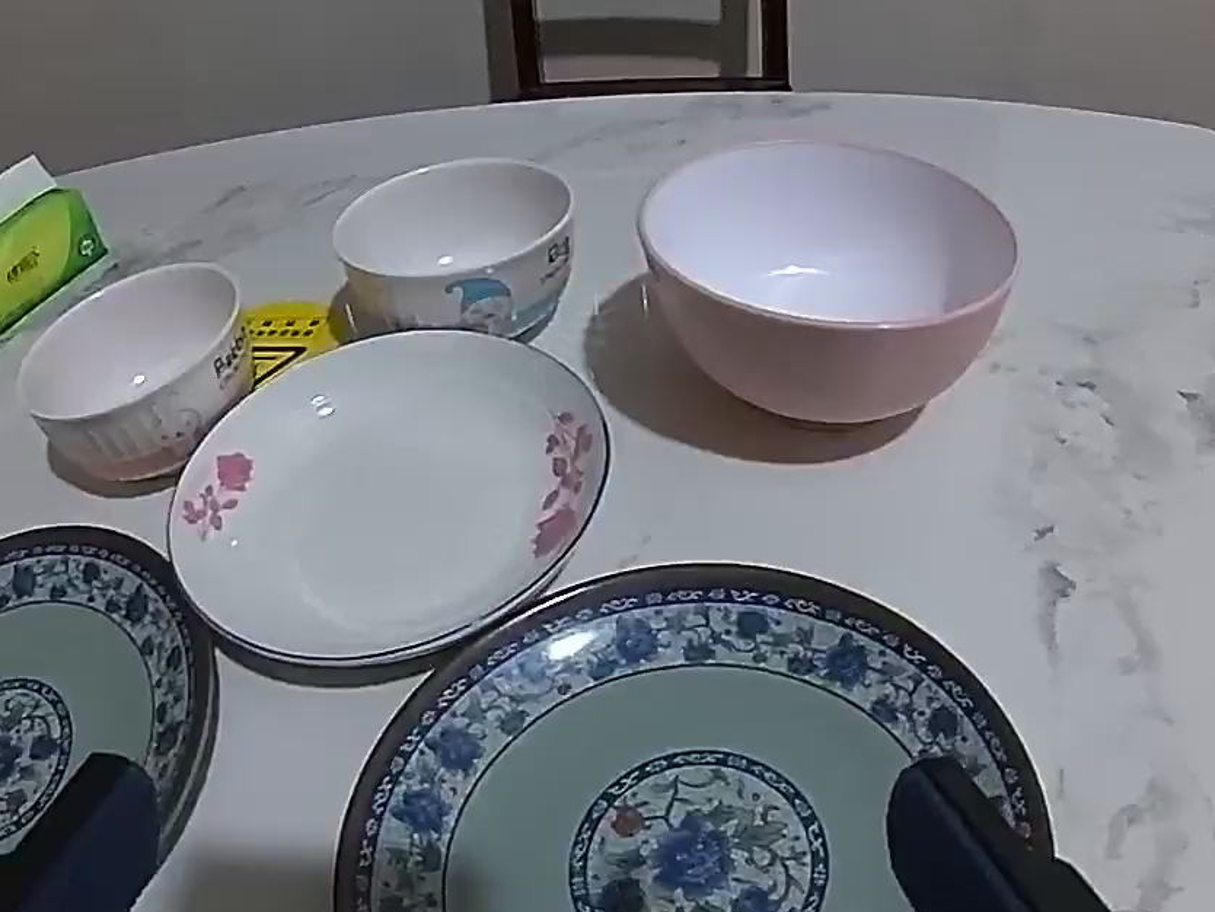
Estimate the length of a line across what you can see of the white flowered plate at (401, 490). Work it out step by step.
Actual size ≈ 17.0 cm
Opposite edges: (180, 582), (601, 414)
Apparent size = √((601 − 180)² + (582 − 414)²) = 453 px
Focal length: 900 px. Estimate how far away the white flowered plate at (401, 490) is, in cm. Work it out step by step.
Depth = focal length × actual size / apparent size = 900 × 17.0 / 453 = 33.8 cm
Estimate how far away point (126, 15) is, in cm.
110.4
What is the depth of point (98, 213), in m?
0.645
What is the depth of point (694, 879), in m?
0.229
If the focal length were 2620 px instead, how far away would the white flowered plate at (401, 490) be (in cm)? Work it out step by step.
Depth = focal length × actual size / apparent size = 2620 × 17.0 / 453 = 98.3 cm
